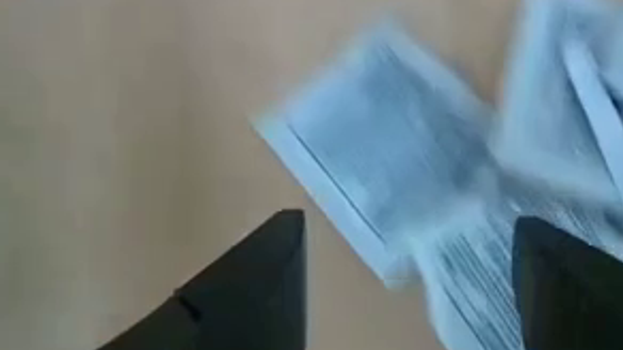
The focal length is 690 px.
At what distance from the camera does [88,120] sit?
6.73 inches

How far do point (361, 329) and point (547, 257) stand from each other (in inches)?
3.51

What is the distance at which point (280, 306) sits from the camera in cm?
8.2

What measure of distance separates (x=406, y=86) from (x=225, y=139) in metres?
0.046

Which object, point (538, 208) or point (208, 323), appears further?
point (538, 208)

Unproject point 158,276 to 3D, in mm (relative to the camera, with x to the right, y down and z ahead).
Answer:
(-37, 24, 174)

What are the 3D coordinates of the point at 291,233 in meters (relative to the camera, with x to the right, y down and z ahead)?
(-0.003, 0.008, 0.098)

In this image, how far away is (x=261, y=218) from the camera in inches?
6.79

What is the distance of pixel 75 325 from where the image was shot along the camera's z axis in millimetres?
174

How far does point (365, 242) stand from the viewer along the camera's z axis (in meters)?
0.170

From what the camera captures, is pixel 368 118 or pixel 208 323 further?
pixel 368 118

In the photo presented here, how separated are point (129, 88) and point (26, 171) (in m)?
0.032

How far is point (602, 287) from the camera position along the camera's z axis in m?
0.078

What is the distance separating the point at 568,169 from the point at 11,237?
0.442ft

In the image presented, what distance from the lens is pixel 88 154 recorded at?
0.172 metres

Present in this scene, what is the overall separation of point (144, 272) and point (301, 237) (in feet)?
0.282

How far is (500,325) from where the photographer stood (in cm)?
16.7

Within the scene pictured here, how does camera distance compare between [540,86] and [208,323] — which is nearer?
[208,323]

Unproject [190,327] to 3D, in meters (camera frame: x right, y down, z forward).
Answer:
(-0.012, 0.015, 0.071)

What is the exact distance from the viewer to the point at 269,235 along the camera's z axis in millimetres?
97

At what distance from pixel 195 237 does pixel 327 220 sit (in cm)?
3.3
